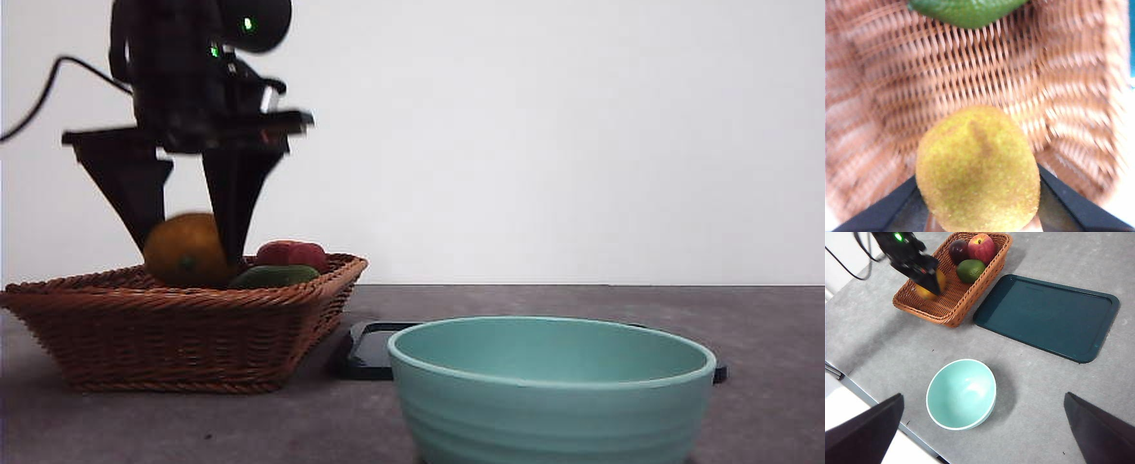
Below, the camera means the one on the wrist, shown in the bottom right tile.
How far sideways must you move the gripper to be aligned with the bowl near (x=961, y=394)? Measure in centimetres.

left: 4.3 centimetres

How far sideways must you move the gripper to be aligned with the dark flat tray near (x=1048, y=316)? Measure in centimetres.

right: 13.2 centimetres

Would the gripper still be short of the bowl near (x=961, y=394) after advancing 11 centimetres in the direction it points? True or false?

true

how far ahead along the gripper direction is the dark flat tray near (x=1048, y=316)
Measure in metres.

approx. 0.336 metres

